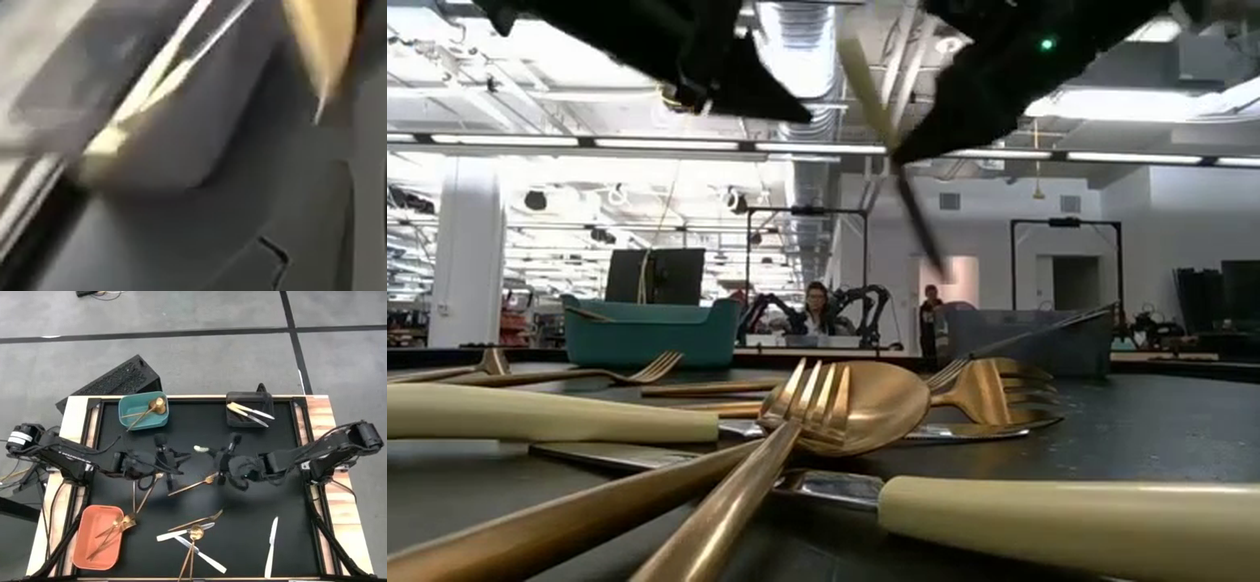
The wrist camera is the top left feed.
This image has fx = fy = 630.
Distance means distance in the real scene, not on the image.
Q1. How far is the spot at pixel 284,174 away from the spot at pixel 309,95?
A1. I get 7.4 cm.

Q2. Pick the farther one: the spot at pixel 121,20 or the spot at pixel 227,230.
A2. It would be the spot at pixel 121,20.

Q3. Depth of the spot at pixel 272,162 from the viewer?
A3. That's 42.5 cm.

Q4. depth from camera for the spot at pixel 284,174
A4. Estimated at 41.3 cm.

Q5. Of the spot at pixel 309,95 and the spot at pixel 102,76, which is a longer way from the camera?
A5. The spot at pixel 102,76, it's more distant.

